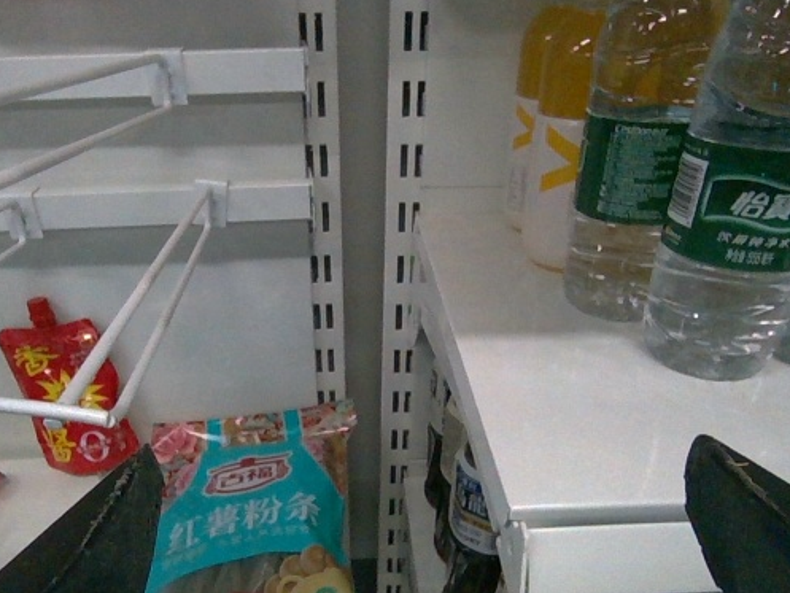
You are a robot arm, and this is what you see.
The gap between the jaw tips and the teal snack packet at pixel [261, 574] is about 40.0 cm.
